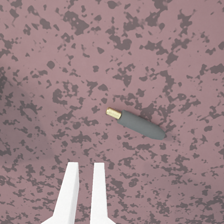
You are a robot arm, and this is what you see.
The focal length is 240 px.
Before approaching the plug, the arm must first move 1.3 inches to the right and 0.4 inches up.
